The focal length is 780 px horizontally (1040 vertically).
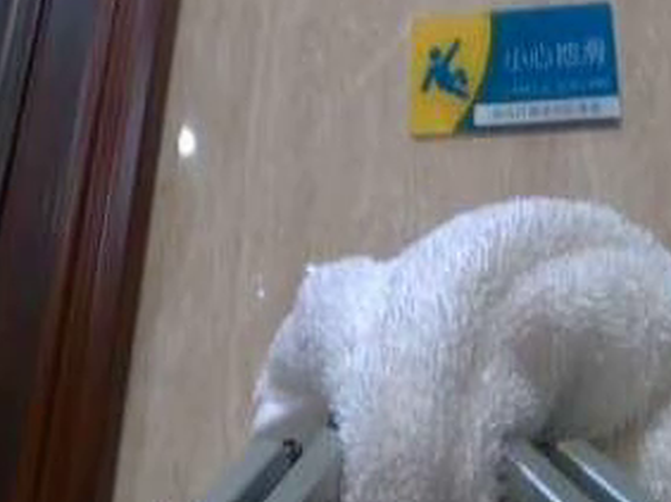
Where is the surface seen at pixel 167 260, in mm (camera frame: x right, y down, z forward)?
(-91, 3, 430)

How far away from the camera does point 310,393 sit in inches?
7.23

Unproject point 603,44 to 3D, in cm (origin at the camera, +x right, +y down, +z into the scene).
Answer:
(14.0, -8.1, 39.3)

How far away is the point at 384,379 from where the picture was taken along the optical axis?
6.32 inches

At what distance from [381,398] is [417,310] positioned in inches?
0.61

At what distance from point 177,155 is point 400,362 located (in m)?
0.31

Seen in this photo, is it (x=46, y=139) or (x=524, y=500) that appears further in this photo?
(x=46, y=139)

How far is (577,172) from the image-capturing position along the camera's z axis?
0.38 meters

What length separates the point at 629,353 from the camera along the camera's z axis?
15.5 centimetres

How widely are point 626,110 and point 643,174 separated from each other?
2.8 cm

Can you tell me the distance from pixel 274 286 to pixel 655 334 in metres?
0.27

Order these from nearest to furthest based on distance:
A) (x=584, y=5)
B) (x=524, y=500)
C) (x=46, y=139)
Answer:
1. (x=524, y=500)
2. (x=584, y=5)
3. (x=46, y=139)

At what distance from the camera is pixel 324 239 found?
1.332ft

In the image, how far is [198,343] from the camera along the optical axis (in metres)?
0.41

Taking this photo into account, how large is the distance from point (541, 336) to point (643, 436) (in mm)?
27

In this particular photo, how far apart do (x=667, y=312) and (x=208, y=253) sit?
300 mm

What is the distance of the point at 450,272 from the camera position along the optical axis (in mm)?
164

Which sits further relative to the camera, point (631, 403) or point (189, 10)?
point (189, 10)

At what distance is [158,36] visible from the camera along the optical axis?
1.521 feet

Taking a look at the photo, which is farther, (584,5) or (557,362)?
(584,5)

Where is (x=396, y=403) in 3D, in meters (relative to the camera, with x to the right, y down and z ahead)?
(0.012, 0.022, 0.157)

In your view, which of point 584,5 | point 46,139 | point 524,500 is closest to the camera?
point 524,500

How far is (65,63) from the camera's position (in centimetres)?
60.3
